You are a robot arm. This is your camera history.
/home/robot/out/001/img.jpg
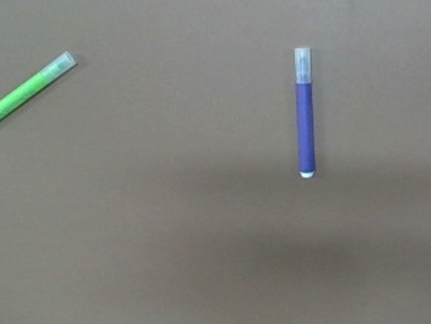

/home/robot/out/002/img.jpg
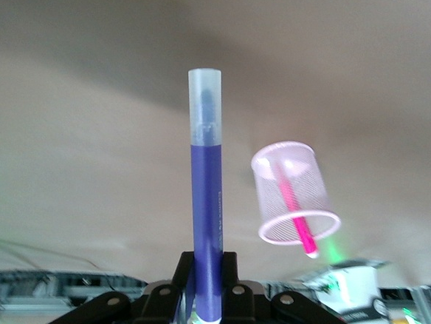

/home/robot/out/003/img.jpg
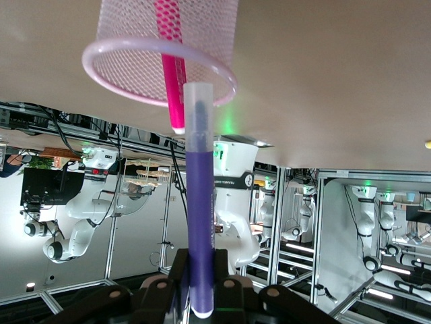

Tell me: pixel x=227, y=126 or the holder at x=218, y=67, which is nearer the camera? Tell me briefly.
The closer one is the holder at x=218, y=67.
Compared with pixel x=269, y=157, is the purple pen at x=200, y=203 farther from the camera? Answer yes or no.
no
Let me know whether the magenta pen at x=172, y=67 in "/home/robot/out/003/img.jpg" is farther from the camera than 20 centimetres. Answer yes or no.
no
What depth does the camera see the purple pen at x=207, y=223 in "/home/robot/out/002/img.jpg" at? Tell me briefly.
14 centimetres from the camera.
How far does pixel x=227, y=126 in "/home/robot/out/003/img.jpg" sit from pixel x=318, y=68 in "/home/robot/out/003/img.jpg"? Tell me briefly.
About 34 centimetres, straight-line.
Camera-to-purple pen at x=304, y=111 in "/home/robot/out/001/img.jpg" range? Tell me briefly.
It's roughly 55 centimetres from the lens.
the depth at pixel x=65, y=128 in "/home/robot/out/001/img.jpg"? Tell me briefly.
I'd say 62 centimetres.
